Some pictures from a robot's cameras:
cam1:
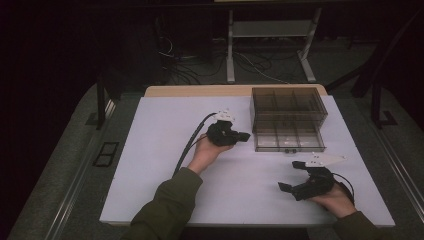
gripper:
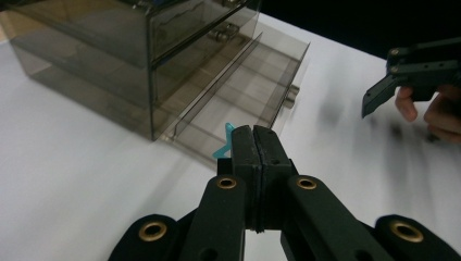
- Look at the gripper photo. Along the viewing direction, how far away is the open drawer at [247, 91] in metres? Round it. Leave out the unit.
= 0.26
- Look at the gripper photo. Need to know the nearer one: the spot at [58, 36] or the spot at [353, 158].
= spot at [58, 36]
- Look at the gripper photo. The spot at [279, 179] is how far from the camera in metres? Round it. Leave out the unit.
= 0.07
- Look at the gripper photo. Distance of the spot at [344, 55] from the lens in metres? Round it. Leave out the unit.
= 0.38
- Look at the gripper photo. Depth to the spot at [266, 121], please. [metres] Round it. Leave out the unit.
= 0.24
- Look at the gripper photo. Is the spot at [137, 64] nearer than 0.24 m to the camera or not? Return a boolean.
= True
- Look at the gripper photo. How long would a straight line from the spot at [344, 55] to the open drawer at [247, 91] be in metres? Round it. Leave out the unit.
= 0.22
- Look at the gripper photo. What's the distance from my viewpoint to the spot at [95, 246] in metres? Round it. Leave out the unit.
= 0.14
